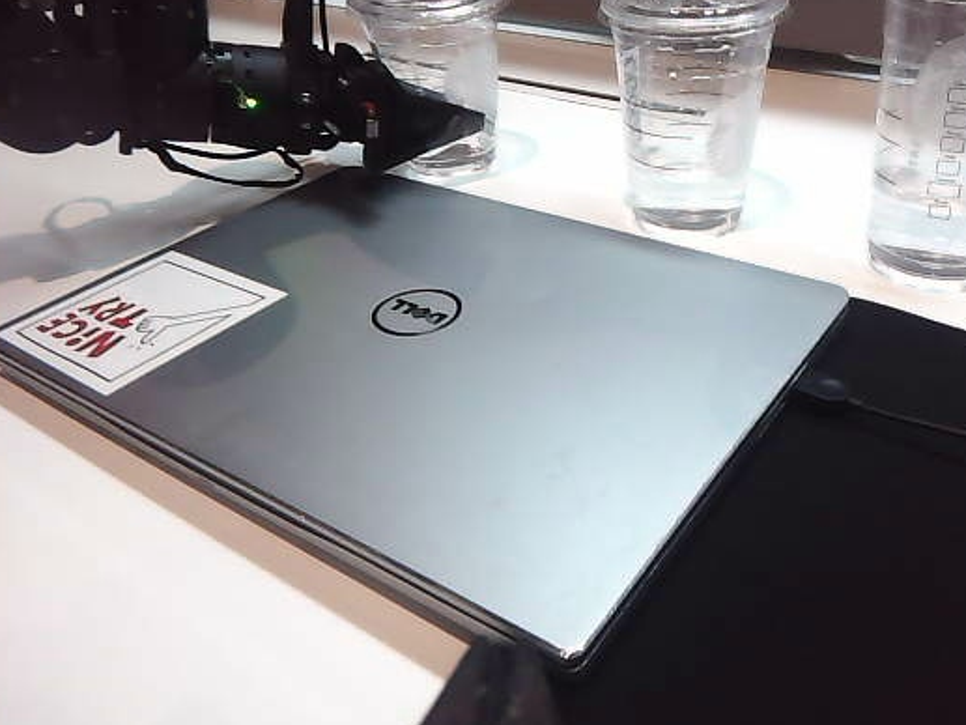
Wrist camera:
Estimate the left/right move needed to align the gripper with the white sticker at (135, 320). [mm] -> 197 mm left.
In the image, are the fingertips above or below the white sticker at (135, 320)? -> Below.
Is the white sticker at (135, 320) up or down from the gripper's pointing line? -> Down.
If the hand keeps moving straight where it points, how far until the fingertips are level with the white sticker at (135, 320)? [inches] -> Approx. 10.4 in.
